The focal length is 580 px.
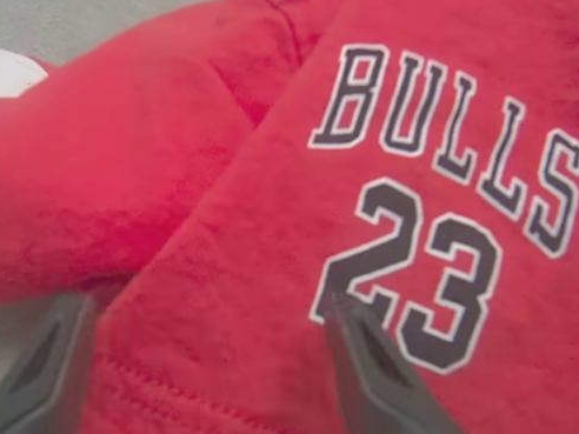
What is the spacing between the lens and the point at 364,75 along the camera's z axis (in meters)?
0.127

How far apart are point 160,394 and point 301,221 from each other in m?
0.044

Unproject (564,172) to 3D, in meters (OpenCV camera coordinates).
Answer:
(0.058, -0.009, 0.133)

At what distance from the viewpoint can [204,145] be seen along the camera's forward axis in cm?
12.7

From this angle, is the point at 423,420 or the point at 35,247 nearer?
the point at 423,420

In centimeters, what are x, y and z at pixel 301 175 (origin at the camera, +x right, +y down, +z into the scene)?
(0.2, -0.8, 12.0)

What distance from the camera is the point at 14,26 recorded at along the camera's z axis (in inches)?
10.40

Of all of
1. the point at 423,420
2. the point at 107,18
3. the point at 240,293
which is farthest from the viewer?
the point at 107,18

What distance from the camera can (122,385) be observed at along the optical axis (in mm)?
109

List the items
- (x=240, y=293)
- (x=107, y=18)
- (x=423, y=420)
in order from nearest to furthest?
(x=423, y=420)
(x=240, y=293)
(x=107, y=18)

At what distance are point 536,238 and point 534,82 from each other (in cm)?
3.5

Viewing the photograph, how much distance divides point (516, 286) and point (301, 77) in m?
0.062

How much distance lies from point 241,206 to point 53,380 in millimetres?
51

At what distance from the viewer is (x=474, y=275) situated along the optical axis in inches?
4.86

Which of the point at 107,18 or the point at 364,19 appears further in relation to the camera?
the point at 107,18

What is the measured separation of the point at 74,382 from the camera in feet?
0.275

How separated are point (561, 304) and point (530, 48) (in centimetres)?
5.6

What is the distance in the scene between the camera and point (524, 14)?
0.455ft

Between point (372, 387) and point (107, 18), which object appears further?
point (107, 18)

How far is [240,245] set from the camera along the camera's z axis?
115 millimetres

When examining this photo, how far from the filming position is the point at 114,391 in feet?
0.357

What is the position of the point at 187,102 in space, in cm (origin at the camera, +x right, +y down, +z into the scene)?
(-2.3, -2.5, 12.9)
